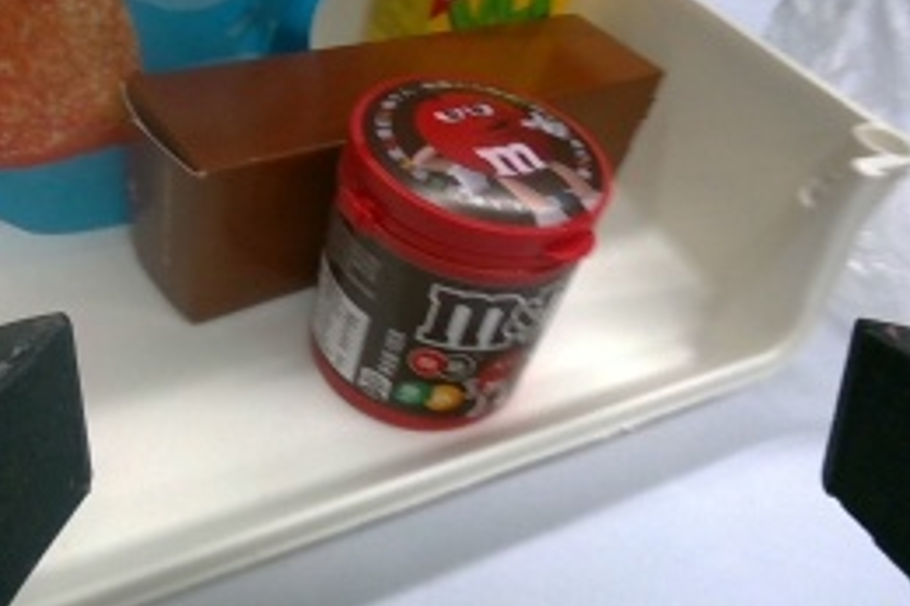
Do you think the red lid is narrow enough for the gripper fingers if they open to 8.9 centimeters?
Answer:
yes
I'm trying to figure out the layout here. Is the brown biscuit box seen at (243, 120) on the left or the right of the red lid in the photo?
Answer:
left
Which way along the image's horizontal axis does the red lid need to go to meet the tray seen at (243, 464)? Reply with left or right.
Answer:
left
In the wrist camera image, which vertical direction is the tray seen at (243, 464) from the brown biscuit box seen at (243, 120)? Reply with down or up.
Answer:
down
Picture-wise, does getting the tray seen at (243, 464) to the red lid require moving it down or up?
Answer:
up
